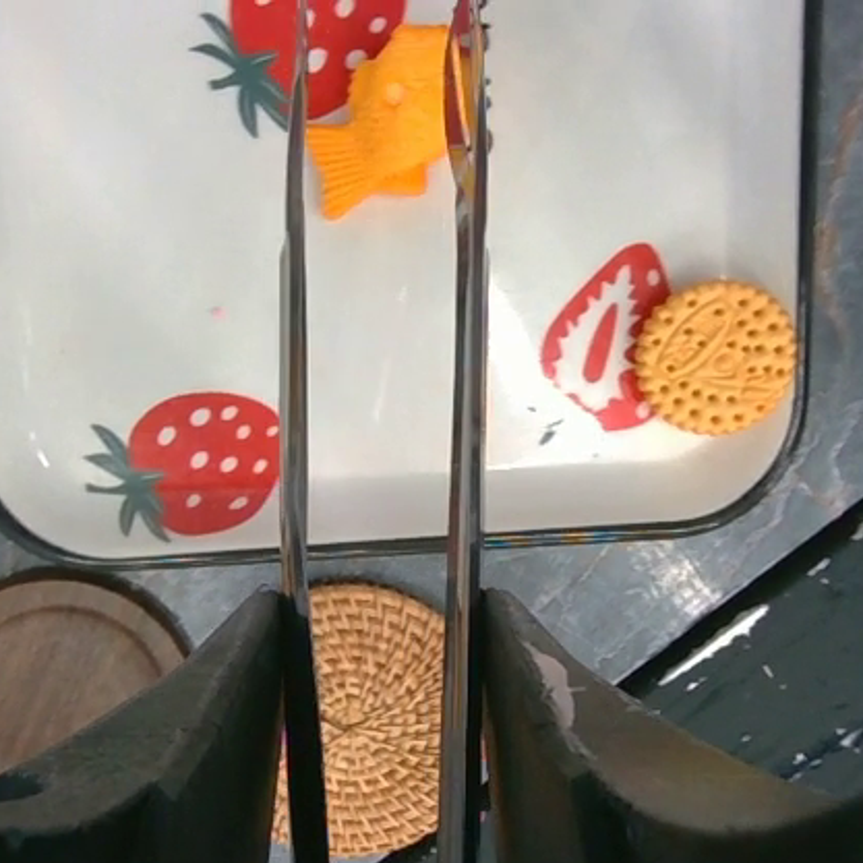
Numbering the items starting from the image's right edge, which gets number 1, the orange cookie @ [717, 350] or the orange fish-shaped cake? The orange cookie.
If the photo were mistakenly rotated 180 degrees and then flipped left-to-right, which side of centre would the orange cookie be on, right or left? Right.
